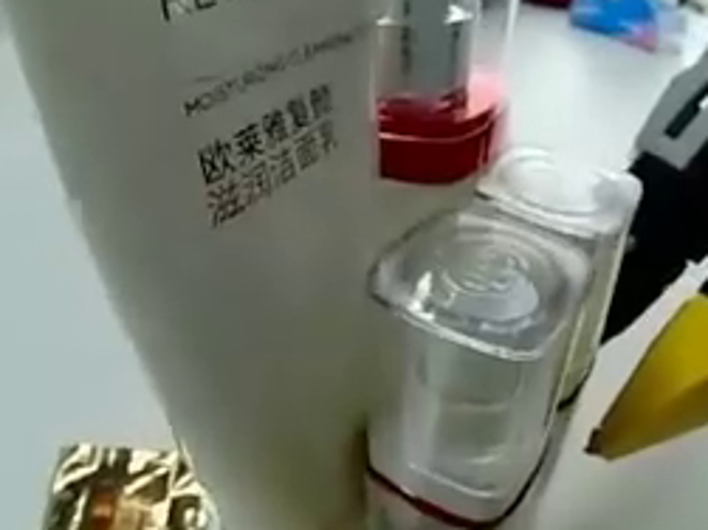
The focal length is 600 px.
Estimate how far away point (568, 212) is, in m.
0.095
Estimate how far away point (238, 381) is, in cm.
7.6
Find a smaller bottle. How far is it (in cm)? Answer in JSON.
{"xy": [480, 291], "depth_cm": 8.2}
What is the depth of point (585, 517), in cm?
18.8
